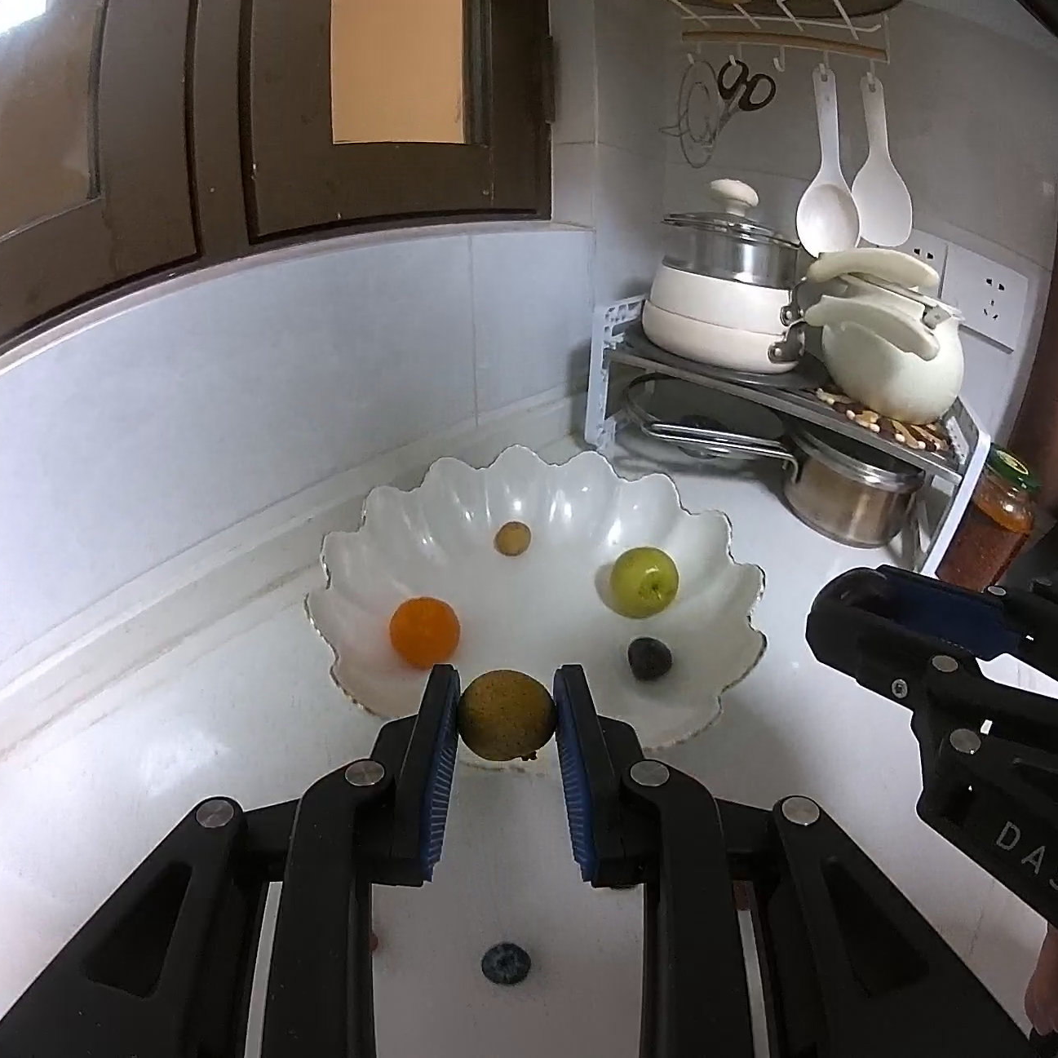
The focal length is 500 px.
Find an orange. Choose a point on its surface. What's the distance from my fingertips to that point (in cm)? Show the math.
Where the fingertips would meet: at (505, 682), depth ≈ 13.1 cm
Orange: at (422, 625), depth ≈ 30.0 cm
Forward = object depth − fingertip depth = 30.0 − 13.1 = 16.9 cm
Right of the fingertips ≈ -5.1 cm
Down from the fingertips ≈ 1.0 cm
Straight-line distance = √(forward² + right² + down²) = √(16.9² + (-5.1)² + 1.0²) = 17.7 cm
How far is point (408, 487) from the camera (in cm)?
44.4
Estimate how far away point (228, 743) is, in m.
0.27
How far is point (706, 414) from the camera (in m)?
0.58
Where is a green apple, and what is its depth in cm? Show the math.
Pixel: (644, 577)
Edges: (638, 548), (650, 616)
Apparent size = √((650 − 638)² + (616 − 548)²) = 69 px
Actual size ≈ 4.7 cm
Distance = focal length × actual size ÷ apparent size = 500 × 4.7 ÷ 69 = 34.1 cm
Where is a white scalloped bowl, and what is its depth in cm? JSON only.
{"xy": [532, 614], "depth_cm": 35.3}
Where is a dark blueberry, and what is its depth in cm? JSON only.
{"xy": [504, 963], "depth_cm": 16.9}
